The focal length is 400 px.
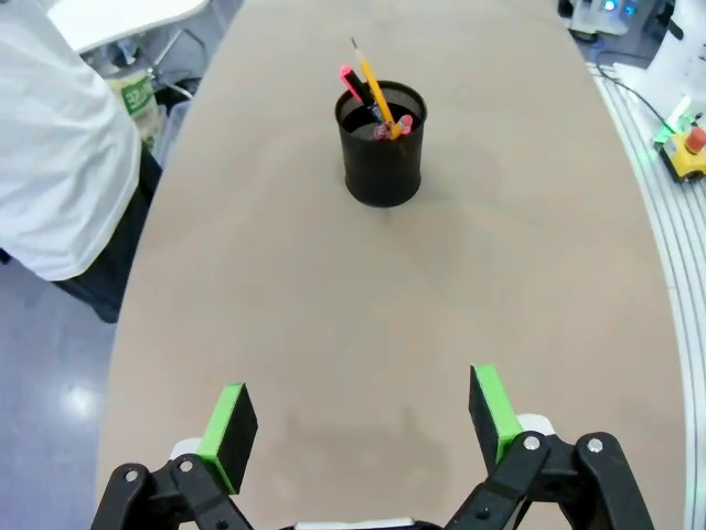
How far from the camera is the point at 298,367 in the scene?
0.352 m

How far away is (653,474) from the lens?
27.4 centimetres

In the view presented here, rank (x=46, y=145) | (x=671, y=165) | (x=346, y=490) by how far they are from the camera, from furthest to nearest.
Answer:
(x=671, y=165) → (x=46, y=145) → (x=346, y=490)

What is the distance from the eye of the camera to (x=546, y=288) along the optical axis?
36.2 cm

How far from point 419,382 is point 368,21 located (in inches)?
21.85

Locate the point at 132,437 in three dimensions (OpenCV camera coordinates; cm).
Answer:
(-22.2, 16.4, 33.2)

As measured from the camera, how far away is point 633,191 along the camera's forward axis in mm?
400

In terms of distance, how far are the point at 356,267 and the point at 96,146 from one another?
0.451m

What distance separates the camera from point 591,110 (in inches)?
17.96

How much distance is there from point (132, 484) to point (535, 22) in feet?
2.536

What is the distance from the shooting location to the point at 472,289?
14.52 inches

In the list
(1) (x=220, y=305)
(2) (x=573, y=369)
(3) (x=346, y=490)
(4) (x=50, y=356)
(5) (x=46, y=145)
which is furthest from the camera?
(4) (x=50, y=356)

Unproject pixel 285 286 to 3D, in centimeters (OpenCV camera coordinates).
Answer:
(-6.9, 1.3, 38.5)

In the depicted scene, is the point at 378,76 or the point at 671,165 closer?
the point at 378,76

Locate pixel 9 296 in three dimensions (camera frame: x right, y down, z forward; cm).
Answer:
(-182.6, 12.4, 153.9)

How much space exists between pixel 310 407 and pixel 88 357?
1.505m

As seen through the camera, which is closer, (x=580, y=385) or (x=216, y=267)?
(x=580, y=385)

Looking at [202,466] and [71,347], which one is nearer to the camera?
[202,466]

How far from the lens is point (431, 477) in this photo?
30.3 cm

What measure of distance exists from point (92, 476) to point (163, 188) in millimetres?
1393

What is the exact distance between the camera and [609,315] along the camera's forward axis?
1.132ft

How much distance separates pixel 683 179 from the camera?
0.542m

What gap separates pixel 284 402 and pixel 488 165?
331 millimetres
